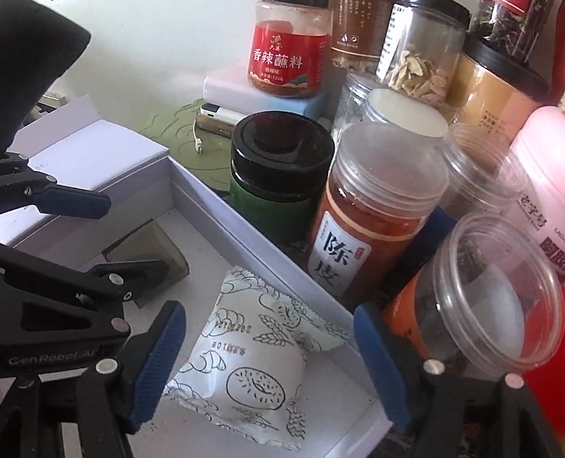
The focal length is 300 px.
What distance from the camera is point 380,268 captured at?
158mm

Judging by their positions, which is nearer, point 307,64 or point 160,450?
point 160,450

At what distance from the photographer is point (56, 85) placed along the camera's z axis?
49.2 cm

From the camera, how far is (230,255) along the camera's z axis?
0.668ft

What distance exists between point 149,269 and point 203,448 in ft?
0.378

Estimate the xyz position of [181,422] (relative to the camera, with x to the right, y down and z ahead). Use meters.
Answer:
(-0.059, 0.115, 0.143)

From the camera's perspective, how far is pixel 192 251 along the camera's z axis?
217 mm

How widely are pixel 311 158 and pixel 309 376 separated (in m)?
0.137

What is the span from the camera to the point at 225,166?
0.278 m

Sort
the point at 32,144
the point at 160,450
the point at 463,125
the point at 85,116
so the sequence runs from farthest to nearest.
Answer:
the point at 85,116 > the point at 32,144 > the point at 463,125 > the point at 160,450

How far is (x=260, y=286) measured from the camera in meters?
0.170

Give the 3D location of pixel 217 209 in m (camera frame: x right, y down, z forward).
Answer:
(-0.041, -0.012, 0.186)

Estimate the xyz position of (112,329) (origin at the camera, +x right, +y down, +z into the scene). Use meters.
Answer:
(-0.073, 0.044, 0.110)

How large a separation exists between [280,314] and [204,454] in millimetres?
98

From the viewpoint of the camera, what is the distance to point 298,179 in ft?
0.595

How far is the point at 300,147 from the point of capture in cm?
18.9

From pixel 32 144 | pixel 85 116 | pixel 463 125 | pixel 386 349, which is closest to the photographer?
pixel 386 349

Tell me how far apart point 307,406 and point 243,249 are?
0.348ft

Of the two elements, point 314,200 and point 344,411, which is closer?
point 344,411

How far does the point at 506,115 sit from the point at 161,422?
30.0 centimetres

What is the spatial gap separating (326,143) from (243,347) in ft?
0.455

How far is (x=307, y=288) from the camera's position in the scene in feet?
0.508

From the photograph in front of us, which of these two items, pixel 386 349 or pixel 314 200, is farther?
pixel 314 200
